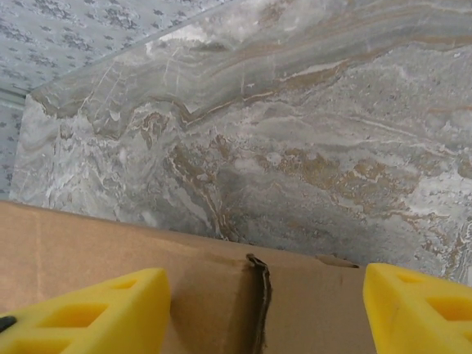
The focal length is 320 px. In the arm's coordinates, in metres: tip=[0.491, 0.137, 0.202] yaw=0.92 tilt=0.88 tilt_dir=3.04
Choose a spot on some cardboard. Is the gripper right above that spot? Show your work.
Cardboard: at (244, 300)
Going straight down, the gripper lands at: (266, 280)
Gap right in the image ≈ -0.001 m
Gap up in the image ≈ -0.005 m
Image right, in the arm's axes = (cos(yaw), sin(yaw)) = (cos(0.92), sin(0.92)) = (0.606, 0.796)
Image up, in the arm's axes = (-sin(yaw), cos(yaw)) = (-0.796, 0.606)
Move = gap right × image right + gap up × image up = -0.001 × (0.606, 0.796) + (-0.005) × (-0.796, 0.606) = (0.003, -0.004) m
New position = tip + move = (0.491, 0.137) + (0.003, -0.004) = (0.494, 0.133) m
Distance to move = √(0.003² + (-0.004)²) = 0.005 m
Lined up (within 0.02 m)? 0.005 < 0.02, so yes
